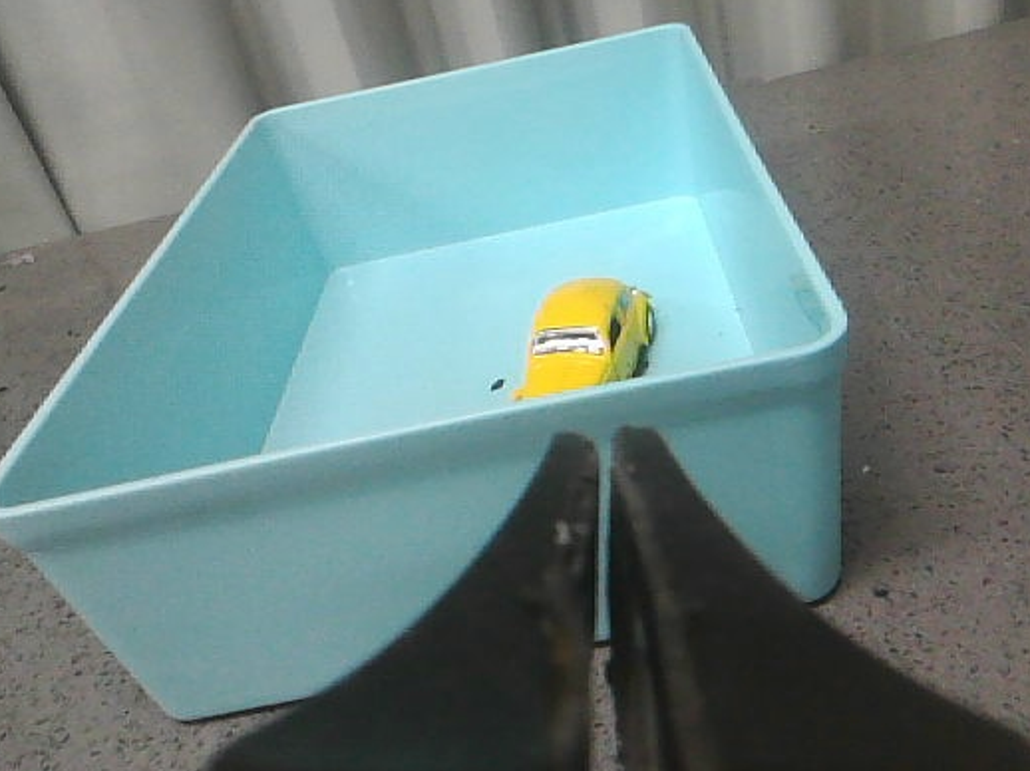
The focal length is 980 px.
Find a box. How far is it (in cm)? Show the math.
Position in the image: (273, 458)
Opposite edges: (6, 455), (831, 293)
Apparent size = √((831 - 6)² + (455 - 293)²) = 841 px
Real size ≈ 24.0 cm
Depth = focal length · real size / apparent size = 980 · 24.0 / 841 = 28.0 cm
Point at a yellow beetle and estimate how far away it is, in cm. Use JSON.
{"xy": [597, 320], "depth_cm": 40.2}
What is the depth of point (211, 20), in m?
0.666
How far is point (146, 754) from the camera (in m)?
0.313
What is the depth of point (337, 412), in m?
0.447
